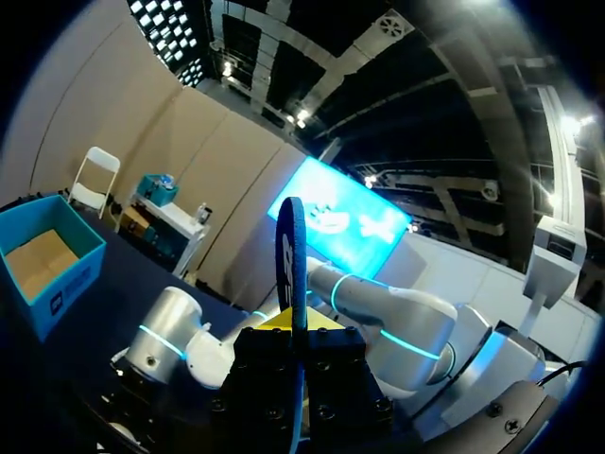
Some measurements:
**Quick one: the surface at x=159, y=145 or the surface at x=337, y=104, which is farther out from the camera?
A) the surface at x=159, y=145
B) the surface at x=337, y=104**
B) the surface at x=337, y=104

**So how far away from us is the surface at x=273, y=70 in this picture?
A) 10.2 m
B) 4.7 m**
B) 4.7 m

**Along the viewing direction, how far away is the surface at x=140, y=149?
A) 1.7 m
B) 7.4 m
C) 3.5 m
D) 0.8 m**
A) 1.7 m

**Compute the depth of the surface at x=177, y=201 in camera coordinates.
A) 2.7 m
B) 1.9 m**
B) 1.9 m

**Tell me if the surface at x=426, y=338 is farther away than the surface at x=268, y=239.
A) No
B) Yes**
A) No

